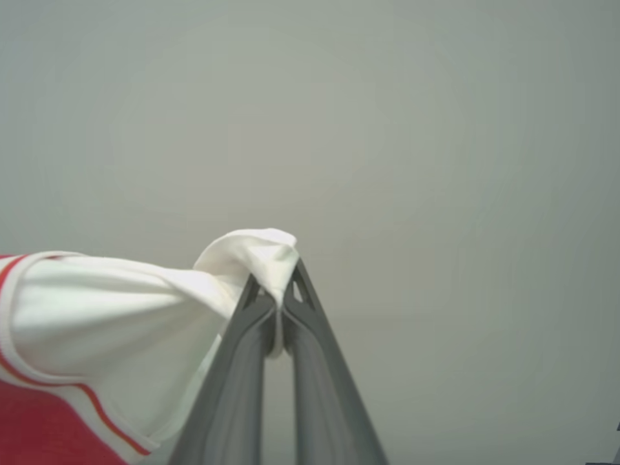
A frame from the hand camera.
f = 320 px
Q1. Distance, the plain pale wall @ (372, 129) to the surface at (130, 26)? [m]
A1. Approximately 0.310 m

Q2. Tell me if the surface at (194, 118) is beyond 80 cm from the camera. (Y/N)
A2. N

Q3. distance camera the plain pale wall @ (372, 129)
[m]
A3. Approximately 0.372 m

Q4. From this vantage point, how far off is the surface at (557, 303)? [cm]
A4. Approximately 42.1 cm

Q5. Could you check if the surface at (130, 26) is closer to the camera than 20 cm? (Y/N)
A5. N

